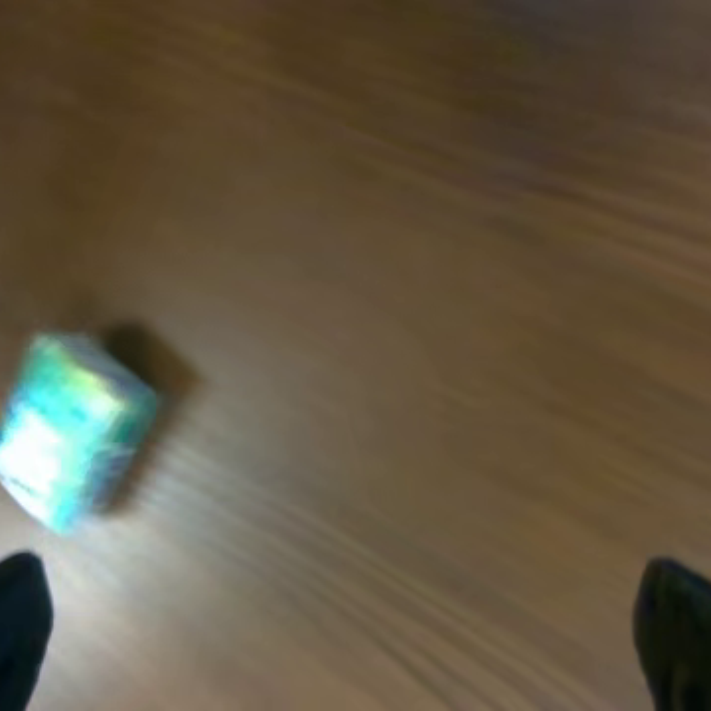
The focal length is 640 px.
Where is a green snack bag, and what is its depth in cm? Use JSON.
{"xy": [79, 413], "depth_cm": 26.8}
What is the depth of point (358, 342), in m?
0.245
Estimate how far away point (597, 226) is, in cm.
20.8
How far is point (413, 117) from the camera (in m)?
0.237
